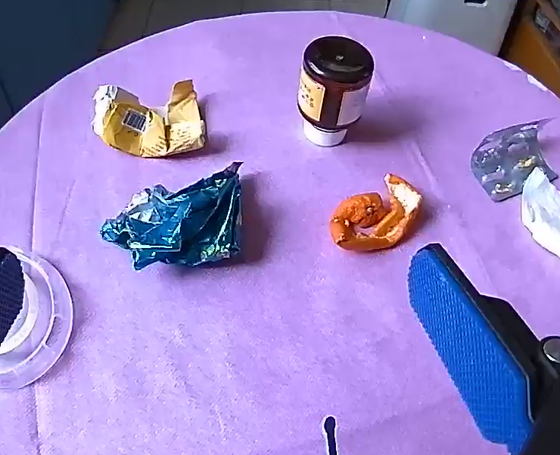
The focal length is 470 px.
The camera sees the dark jar located at (334, 89) at a depth of 10.3 inches.
Along the camera's viewing axis, the round desk located at (216, 397) is 8.9 inches out.
The segment joining the crumpled blue foil wrapper located at (178, 218) and the orange peel located at (376, 218) has a length of 4.6 inches.
The distance between the lens and the yellow wrapper located at (148, 123) is 11.5 inches.
The distance from the camera to the spot at pixel (548, 287) is 10.6 inches.
